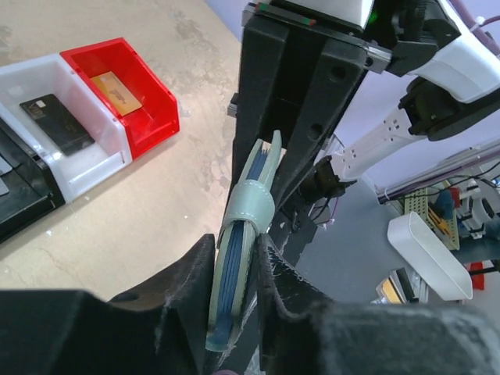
Operator: Considering only the image's vertical axis, to reach the white plastic bin at (94, 168), which way does the thin orange-gold card at (115, 89) need to move?
Robot: down
Operator: Please say whether the thin black card at (57, 123) is narrow enough for gripper fingers that open to 10 centimetres. Yes or no?
Robot: yes
Operator: Please state how far the white plastic bin at (94, 168) has to travel left/right, up/down and forward/back, in directions relative to the camera, to get to the thin black card at (57, 123). Answer in centimetres.
Robot: left 7.4 centimetres / up 7.2 centimetres / forward 2.8 centimetres
